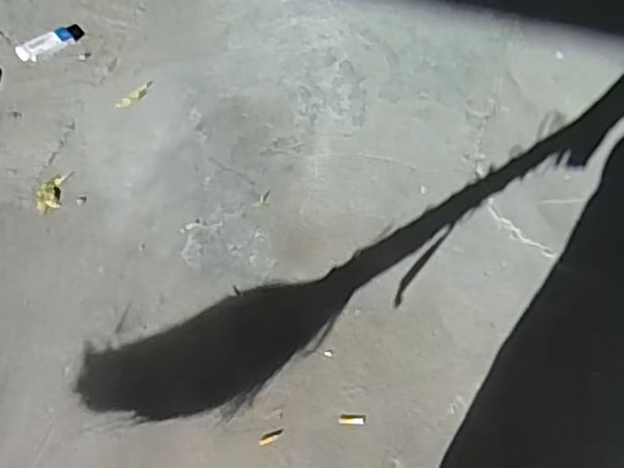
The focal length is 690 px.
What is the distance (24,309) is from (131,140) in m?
0.50

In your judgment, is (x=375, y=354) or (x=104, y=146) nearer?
(x=375, y=354)

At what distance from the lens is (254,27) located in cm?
192.9

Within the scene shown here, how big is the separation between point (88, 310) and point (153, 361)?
0.604 feet

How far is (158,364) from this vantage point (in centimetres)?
141.5

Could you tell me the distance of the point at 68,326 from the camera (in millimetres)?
1439

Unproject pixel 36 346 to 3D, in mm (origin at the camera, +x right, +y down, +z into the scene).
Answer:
(-555, 226, 1402)

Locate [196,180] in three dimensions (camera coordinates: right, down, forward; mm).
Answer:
(-277, -127, 1663)

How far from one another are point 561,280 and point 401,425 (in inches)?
19.91

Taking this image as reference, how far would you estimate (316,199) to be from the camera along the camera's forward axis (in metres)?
1.64

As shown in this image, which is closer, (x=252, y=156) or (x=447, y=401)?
(x=447, y=401)

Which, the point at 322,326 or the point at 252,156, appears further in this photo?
the point at 252,156

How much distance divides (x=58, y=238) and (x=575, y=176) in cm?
123.7

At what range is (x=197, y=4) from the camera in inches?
77.87

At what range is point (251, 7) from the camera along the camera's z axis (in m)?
1.97

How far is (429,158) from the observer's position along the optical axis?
67.84 inches

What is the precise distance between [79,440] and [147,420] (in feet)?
0.42

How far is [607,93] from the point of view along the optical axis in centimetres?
180.8

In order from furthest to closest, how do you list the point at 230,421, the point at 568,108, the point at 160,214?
the point at 568,108 → the point at 160,214 → the point at 230,421

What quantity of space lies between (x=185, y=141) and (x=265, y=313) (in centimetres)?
51.1

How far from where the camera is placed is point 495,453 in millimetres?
1355

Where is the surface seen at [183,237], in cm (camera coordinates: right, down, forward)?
(-29.3, 0.7, 158.3)

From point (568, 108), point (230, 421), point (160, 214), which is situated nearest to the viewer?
point (230, 421)
